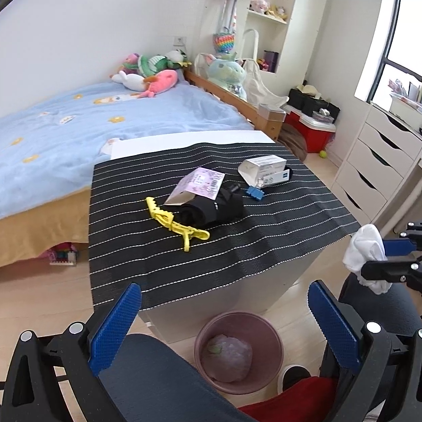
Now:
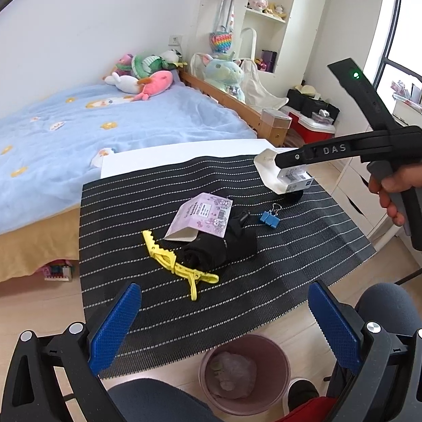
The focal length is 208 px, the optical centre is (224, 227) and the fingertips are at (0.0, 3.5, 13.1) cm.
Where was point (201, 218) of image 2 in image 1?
[196, 185]
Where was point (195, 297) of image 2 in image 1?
[188, 249]
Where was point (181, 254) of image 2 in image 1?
[178, 214]
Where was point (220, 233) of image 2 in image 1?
[212, 196]
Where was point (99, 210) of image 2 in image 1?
[108, 183]
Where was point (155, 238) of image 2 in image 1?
[157, 203]
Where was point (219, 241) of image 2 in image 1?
[210, 202]
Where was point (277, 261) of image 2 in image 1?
[263, 225]
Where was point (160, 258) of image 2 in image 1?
[160, 218]
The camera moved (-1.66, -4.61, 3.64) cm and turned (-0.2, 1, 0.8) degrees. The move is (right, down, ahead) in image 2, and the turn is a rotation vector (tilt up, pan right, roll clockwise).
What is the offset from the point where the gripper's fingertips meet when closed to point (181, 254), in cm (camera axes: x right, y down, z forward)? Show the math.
Same point in image 1: (178, 214)
Lens distortion: small
With the camera's turn undone = (178, 214) rotated by (0.2, -1, -0.8) degrees = (174, 214)
Shift in y = 214 - 254 = -40 px
Pixels from centre = 214 - 227 = -13 px
Depth = (focal length * move down - pixels from centre * move ahead) / shift = (208 * (-4.61) - (-13) * 3.64) / (-40) = (-958.88 - (-47.32)) / (-40) = -911.56 / (-40) = 22.8 cm
Right of the camera ~ -4.8 cm
Down from the camera ~ 3.1 cm
From the fingertips = (right, down, depth) - fingertips = (-4.8, 3.1, 22.8) - (0.0, 3.5, 13.1) = (-4.8, -0.4, 9.7) cm
Between the fingers? no
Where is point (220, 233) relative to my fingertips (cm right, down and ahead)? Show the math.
Same point in image 1: (212, 196)
Lens distortion: small
With the camera's turn undone = (212, 196) rotated by (0.2, -1, -0.8) degrees = (208, 195)
Shift in y = 195 - 233 = -38 px
Pixels from centre = 195 - 227 = -32 px
Depth = (focal length * move down - pixels from centre * move ahead) / shift = (208 * (-4.61) - (-32) * 3.64) / (-38) = (-958.88 - (-116.48)) / (-38) = -842.4 / (-38) = 22.2 cm
Right of the camera = (x - centre x) * depth / focal length = (220 - 224) * 22.2 / 208 = -0.4 cm
Down from the camera = (y - centre y) * depth / focal length = (233 - 227) * 22.2 / 208 = 0.6 cm
From the fingertips = (right, down, depth) - fingertips = (-0.4, 0.6, 22.2) - (0.0, 3.5, 13.1) = (-0.4, -2.9, 9.1) cm
Between the fingers? no
